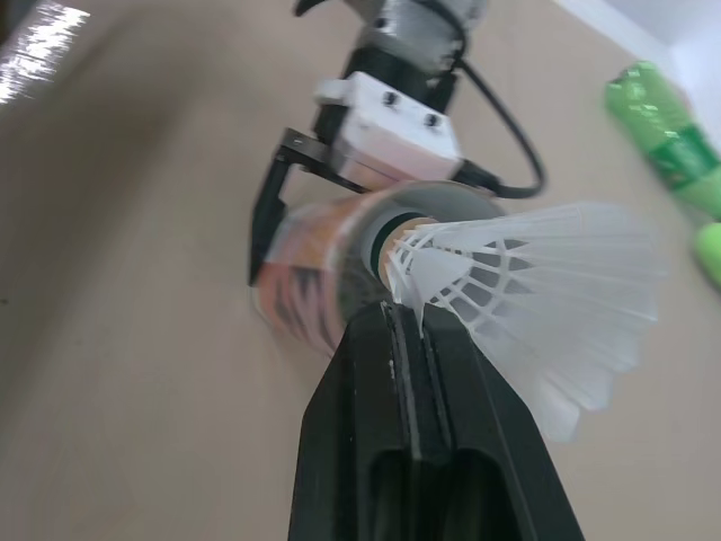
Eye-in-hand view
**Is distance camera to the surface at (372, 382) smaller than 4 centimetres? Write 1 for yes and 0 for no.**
0

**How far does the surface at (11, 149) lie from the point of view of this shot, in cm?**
21.9 centimetres

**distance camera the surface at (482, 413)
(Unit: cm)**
6.2 centimetres

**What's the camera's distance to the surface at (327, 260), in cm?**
13.2 centimetres

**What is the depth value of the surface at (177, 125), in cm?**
26.5 centimetres

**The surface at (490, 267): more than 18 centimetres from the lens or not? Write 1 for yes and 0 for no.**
0

